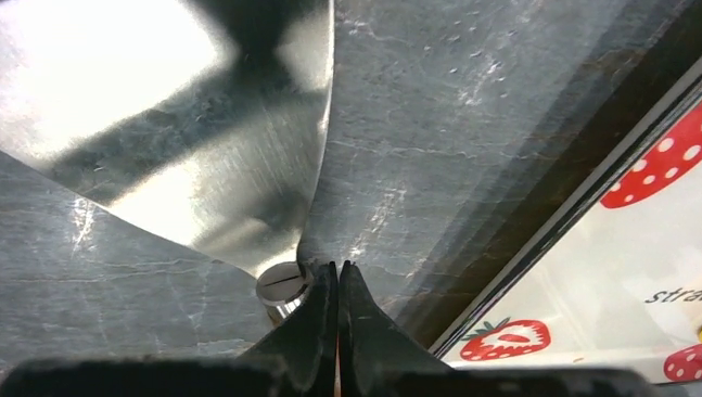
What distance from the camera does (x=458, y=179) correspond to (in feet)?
0.478

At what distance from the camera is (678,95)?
0.120 m

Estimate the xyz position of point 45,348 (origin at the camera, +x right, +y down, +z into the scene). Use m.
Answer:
(-0.117, 0.057, 0.175)

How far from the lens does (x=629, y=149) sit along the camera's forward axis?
13.5 cm

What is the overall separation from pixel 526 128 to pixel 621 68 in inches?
1.08

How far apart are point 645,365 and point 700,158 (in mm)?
242

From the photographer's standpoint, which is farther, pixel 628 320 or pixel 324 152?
pixel 628 320

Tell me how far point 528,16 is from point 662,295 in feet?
0.671

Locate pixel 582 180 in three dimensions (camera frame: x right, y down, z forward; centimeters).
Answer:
(7.8, -0.6, 15.9)

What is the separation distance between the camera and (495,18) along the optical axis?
0.351ft

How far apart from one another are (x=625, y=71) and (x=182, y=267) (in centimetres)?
14.2

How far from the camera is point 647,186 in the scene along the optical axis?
164 mm

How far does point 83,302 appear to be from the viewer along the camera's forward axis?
157 mm

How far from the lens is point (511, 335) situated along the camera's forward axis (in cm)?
24.5

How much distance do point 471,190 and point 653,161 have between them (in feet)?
0.196

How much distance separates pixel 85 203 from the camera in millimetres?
124

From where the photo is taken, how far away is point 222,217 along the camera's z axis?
13.1 cm

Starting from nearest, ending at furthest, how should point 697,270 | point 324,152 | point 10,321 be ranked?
point 324,152, point 10,321, point 697,270

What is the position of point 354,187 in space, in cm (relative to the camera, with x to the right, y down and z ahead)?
(0.1, -0.3, 13.9)

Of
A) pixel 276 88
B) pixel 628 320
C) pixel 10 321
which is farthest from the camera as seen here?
pixel 628 320

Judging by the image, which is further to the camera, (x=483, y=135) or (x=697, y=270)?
(x=697, y=270)

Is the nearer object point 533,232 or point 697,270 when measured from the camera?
point 533,232

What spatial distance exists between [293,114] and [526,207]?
0.309 ft
